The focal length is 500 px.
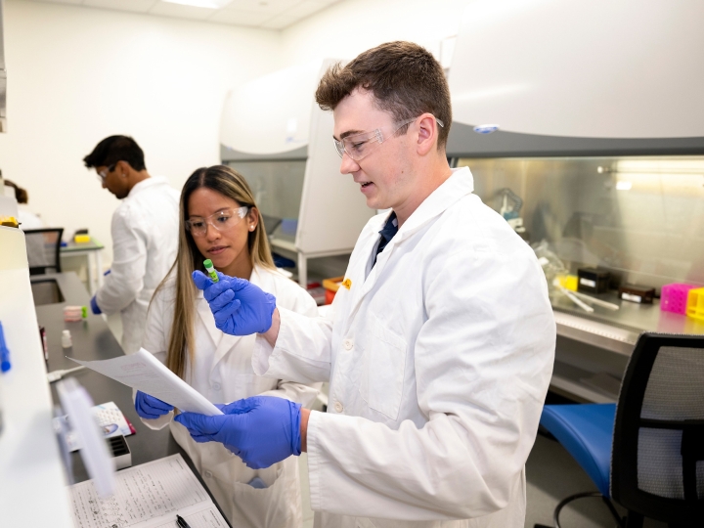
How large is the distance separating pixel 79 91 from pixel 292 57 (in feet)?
6.70

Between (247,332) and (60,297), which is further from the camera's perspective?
(60,297)

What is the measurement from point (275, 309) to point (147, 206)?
62.2 inches

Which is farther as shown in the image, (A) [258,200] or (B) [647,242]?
(A) [258,200]

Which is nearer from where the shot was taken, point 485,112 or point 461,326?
point 461,326

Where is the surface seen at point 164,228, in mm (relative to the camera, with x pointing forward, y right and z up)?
(2537, -952, 181)

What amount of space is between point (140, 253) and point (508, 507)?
6.74 ft

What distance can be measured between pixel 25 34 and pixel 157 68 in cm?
107

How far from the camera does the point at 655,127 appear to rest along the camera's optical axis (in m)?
1.74

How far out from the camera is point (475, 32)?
7.74 ft

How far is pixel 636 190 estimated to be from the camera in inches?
90.8

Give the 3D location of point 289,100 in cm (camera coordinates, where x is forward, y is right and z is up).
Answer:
(355, -44, 117)

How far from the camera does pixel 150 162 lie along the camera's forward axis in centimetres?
493

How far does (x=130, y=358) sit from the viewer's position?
752mm

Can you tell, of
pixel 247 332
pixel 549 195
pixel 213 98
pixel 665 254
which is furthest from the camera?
pixel 213 98

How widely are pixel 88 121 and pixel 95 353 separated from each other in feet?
11.2

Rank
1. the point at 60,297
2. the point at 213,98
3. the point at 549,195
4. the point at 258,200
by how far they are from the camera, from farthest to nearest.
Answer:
the point at 213,98, the point at 258,200, the point at 60,297, the point at 549,195

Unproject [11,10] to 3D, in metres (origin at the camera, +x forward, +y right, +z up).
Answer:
(4.16, -2.84, 2.12)

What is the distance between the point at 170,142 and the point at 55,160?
3.40 feet

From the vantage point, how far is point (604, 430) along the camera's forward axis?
176 cm

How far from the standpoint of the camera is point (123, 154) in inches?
104

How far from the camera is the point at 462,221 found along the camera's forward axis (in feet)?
3.08

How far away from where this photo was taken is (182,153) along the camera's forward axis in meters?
5.08
